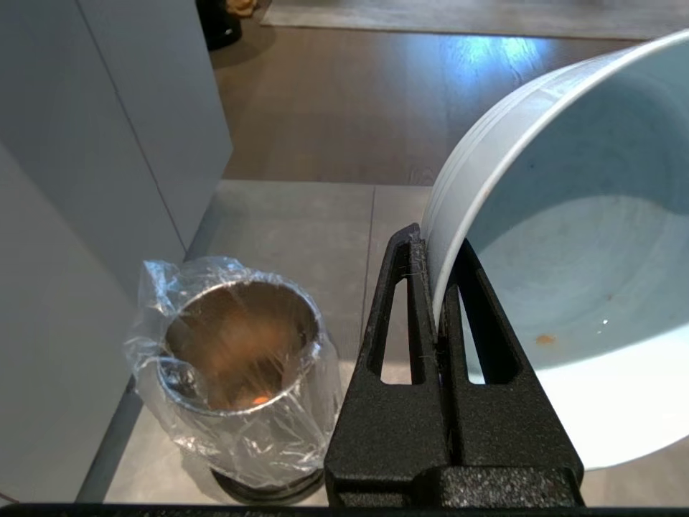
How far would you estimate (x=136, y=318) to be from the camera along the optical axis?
1.884 feet

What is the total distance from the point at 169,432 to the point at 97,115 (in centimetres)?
41.6

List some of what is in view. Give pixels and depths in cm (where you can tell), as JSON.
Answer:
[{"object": "scraps", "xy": [258, 400]}, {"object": "dish", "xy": [645, 237]}, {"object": "trash bin", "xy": [242, 359], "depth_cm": 67.9}]

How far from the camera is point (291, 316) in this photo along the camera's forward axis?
2.029 feet

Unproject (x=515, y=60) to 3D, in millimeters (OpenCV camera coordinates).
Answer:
(614, -711, 1615)

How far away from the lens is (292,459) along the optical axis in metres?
0.517

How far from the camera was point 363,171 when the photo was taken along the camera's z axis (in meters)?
1.219

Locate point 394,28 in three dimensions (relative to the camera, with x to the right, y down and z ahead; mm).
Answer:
(192, -881, 1768)

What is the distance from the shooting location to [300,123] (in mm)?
1360

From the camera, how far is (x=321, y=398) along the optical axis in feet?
1.771

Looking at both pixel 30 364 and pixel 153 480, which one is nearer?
pixel 30 364

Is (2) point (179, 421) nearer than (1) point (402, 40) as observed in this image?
Yes

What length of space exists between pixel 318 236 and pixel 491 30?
127.1cm

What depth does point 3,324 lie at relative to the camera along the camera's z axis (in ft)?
1.663

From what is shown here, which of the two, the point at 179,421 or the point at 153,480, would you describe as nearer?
the point at 179,421

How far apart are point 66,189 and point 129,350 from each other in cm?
21.0

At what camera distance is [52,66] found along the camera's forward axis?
554 millimetres

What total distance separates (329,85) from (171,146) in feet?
2.640
